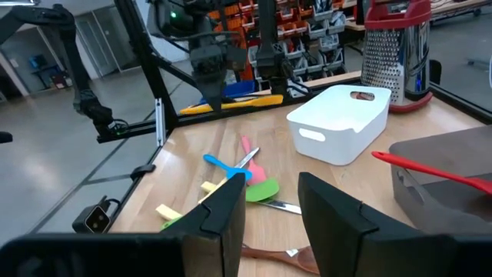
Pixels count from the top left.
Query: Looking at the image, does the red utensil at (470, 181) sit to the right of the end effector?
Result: Yep.
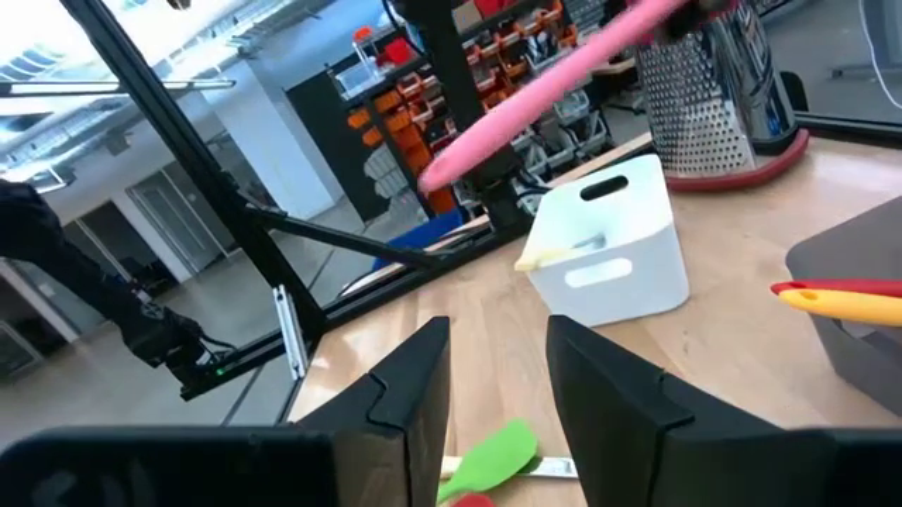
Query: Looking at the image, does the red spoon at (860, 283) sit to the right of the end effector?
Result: Yep.
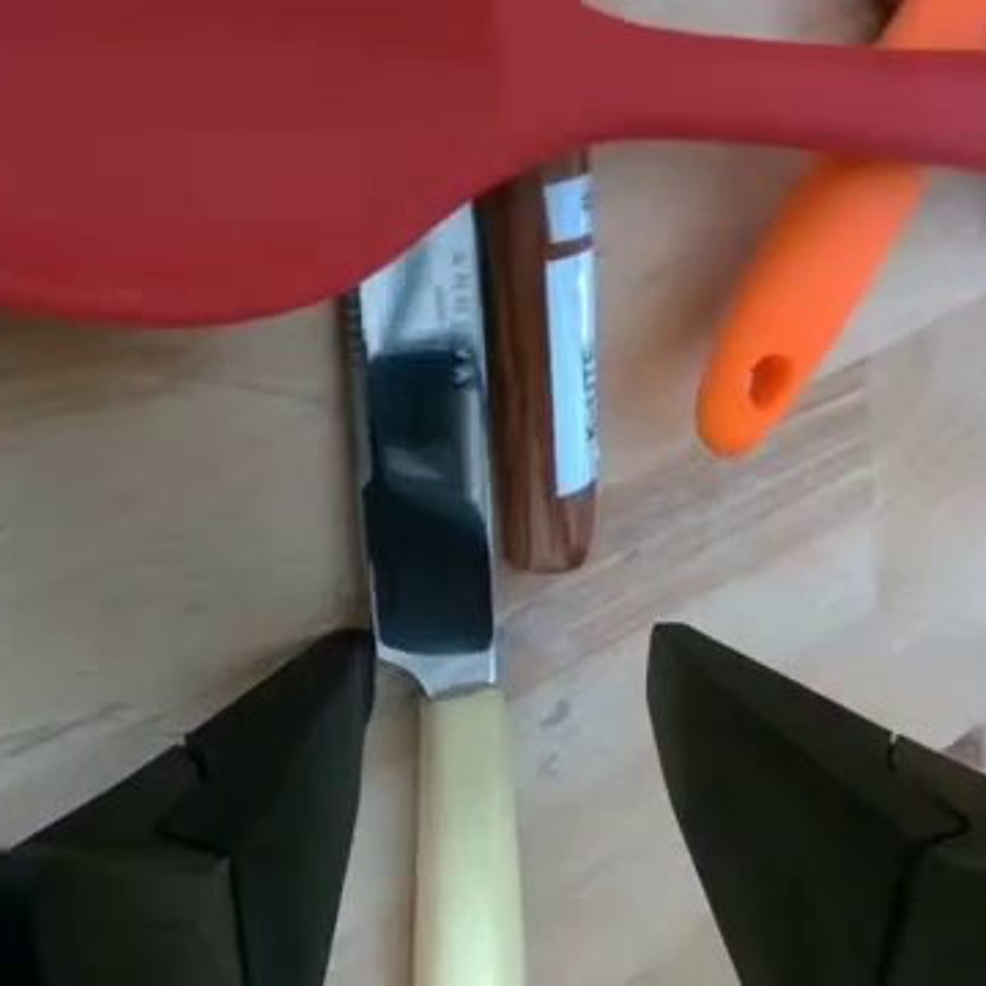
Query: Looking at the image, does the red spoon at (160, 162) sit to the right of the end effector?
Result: Nope.
